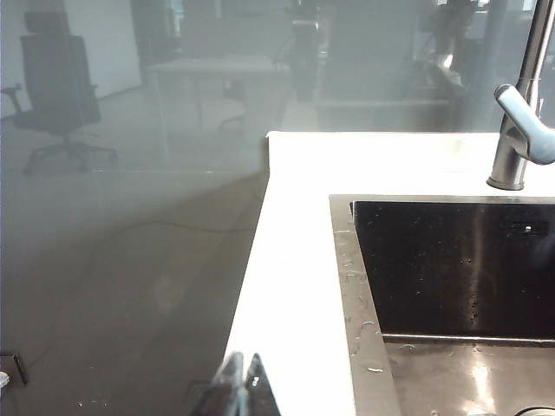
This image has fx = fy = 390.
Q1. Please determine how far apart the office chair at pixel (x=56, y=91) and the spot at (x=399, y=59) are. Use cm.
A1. 51.3

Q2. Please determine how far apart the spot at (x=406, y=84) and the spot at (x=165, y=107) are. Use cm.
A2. 36.4

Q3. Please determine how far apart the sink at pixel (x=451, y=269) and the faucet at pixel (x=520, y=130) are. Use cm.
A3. 19.4

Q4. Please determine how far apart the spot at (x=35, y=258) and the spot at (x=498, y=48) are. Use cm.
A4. 83.9

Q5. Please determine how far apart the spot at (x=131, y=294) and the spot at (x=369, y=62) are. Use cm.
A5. 58.7

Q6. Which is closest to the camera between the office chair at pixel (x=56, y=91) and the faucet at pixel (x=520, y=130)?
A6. faucet

